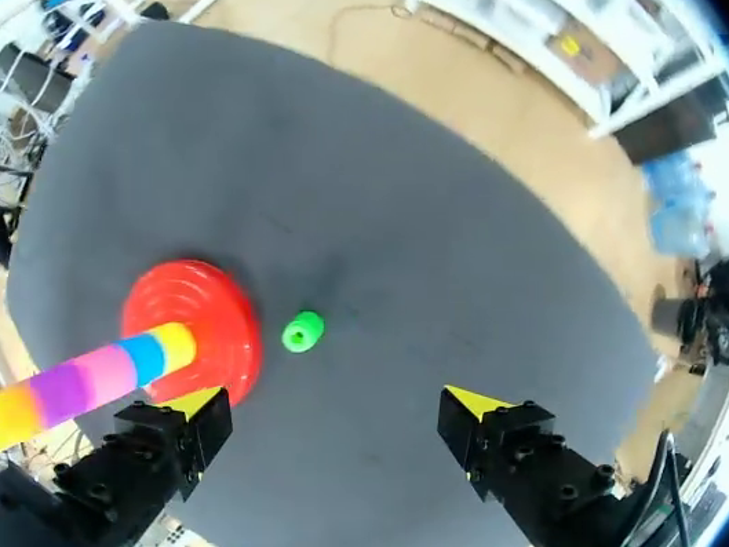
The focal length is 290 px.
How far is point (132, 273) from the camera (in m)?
0.28
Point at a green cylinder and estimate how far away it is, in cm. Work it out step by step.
Pixel: (302, 332)
Edges: (291, 320), (316, 344)
Span in the image = sqrt((316 - 291)^2 + (344 - 320)^2) = 35 px
Physical span ≈ 2.7 cm
Depth = focal length * physical span / span in the image = 290 * 2.7 / 35 = 22.4 cm
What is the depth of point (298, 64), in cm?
26.1
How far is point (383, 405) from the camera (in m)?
0.28
